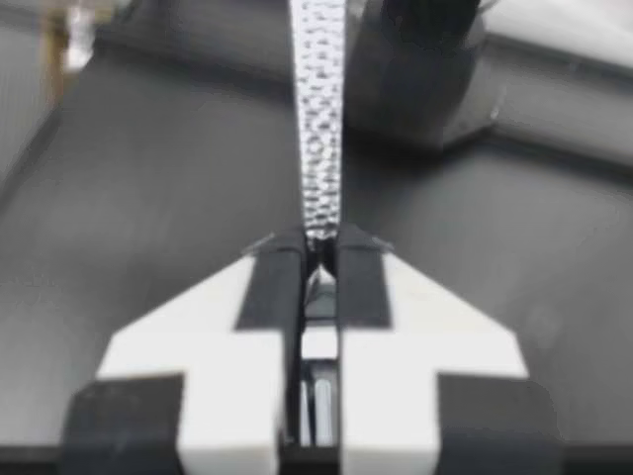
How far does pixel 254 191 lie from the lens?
19.77 inches

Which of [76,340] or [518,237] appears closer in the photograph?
[76,340]

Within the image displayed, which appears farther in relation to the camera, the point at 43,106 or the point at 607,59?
the point at 607,59

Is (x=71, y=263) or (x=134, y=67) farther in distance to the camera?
(x=134, y=67)

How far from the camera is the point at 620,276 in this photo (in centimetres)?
52.3

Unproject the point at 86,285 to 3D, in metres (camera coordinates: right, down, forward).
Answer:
(-0.157, 0.027, 0.436)

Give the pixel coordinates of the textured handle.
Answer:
(318,128)

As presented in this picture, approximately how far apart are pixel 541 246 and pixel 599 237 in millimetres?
60

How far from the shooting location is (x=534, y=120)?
60.3 cm

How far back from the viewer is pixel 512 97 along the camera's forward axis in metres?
0.614

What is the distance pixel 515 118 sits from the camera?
0.599 meters

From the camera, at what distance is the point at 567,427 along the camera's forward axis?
43.6 cm

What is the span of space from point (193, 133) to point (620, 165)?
395 mm

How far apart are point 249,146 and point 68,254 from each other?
0.562 feet

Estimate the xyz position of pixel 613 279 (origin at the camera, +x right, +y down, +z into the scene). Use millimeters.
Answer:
(247, 28, 519)

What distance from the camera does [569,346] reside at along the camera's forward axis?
0.474 m

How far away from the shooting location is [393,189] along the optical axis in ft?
1.746

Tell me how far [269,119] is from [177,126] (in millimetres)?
80
